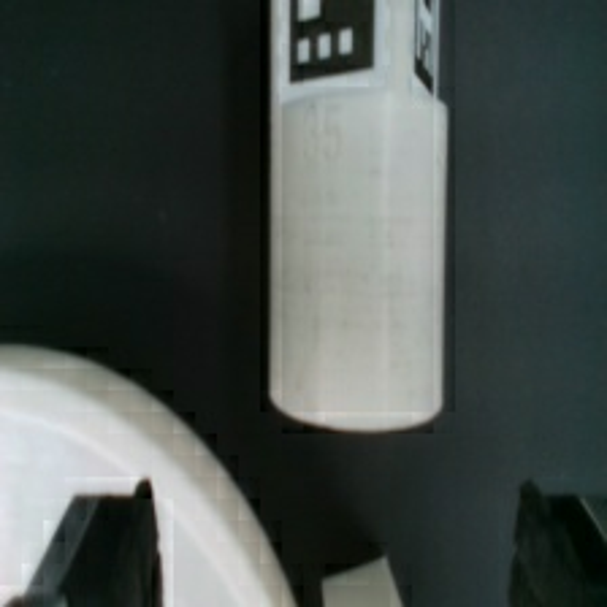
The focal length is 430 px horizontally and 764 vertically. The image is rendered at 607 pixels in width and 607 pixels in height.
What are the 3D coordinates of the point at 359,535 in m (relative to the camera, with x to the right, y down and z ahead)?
(0.016, 0.041, 0.132)

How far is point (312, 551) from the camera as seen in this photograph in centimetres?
13.1

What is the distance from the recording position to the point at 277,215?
9.4 centimetres

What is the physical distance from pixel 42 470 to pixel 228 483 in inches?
2.07

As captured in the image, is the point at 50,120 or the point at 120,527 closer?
the point at 120,527

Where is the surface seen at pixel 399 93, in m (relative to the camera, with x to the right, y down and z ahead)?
(0.018, -0.022, 0.082)

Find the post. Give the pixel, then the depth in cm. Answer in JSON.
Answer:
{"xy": [361, 245], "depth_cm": 8.4}

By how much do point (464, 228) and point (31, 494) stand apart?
132mm

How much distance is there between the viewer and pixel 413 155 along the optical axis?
0.08 meters

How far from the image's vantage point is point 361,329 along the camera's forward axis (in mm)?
85

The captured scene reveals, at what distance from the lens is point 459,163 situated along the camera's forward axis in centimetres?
12.7

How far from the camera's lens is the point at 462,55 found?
0.12 meters

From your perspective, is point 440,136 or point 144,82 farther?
point 144,82

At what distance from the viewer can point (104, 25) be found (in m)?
0.12

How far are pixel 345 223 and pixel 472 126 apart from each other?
0.204ft

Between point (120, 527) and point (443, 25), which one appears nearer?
point (120, 527)

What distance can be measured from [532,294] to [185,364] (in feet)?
0.34

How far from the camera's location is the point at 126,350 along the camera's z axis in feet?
0.41
